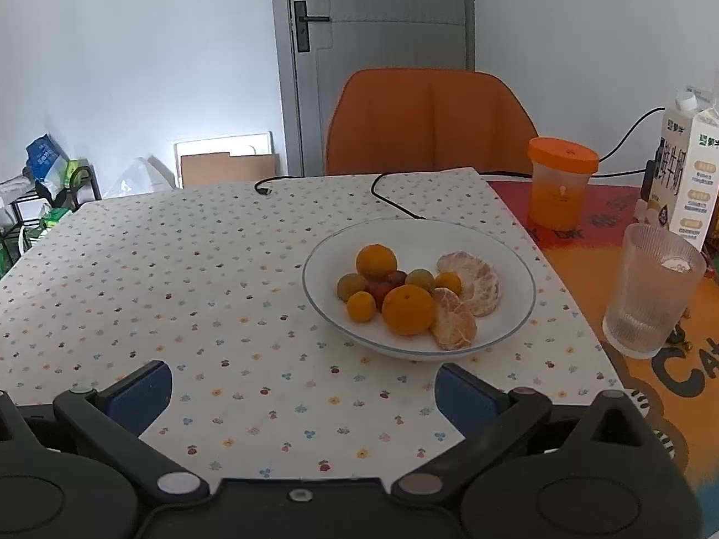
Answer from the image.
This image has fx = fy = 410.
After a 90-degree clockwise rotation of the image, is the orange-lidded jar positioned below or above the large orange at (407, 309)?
below
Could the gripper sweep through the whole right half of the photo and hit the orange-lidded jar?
yes
